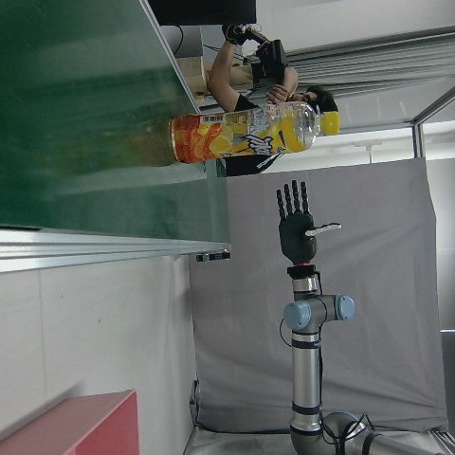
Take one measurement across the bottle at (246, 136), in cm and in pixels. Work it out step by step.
Physical size ≈ 5.8 cm
Edges: (243, 111), (248, 154)
Size in pixels = √((248 − 243)² + (154 − 111)²) = 43 px
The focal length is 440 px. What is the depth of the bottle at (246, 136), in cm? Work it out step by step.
Distance from the camera = focal length × physical size / size in pixels = 440 × 5.8 / 43 = 59.3 cm
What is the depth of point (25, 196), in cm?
20.4
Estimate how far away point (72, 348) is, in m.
0.692
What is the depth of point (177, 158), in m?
0.618
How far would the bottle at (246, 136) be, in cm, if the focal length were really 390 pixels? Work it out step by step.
Distance from the camera = focal length × physical size / size in pixels = 390 × 5.8 / 43 = 52.6 cm
